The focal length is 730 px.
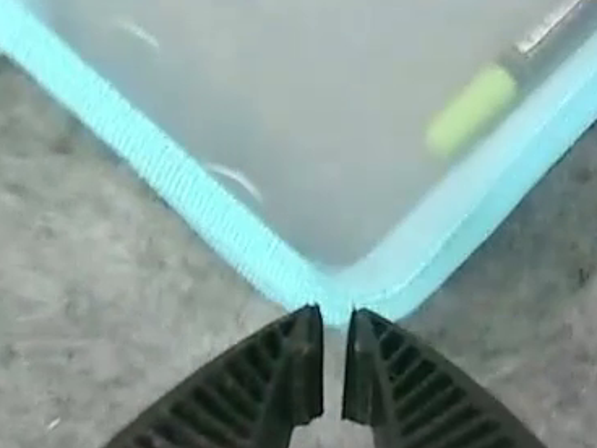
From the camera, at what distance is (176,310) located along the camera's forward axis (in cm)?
19.9

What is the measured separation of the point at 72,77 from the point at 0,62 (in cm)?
2.7

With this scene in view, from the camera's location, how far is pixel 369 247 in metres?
0.196

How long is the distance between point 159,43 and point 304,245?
0.065m

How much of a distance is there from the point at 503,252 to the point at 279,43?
0.270 feet

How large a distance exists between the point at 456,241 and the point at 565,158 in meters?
0.041

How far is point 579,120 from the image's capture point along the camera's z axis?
0.594 feet

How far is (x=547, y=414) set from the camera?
19.5 cm

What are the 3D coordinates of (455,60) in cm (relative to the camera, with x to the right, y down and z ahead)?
(4.2, -4.4, 19.3)

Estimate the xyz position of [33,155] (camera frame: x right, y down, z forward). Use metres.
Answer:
(-0.068, -0.018, 0.199)

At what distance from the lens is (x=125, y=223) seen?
19.8cm

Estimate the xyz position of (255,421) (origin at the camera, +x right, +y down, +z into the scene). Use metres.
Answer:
(-0.006, 0.028, 0.105)

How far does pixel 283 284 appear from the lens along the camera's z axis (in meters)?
0.168

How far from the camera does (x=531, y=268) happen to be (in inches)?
7.61

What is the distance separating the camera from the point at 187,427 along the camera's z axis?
10.2 centimetres

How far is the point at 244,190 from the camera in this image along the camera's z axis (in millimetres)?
197

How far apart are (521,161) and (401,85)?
38 millimetres

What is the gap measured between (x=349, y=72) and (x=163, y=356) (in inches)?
3.55
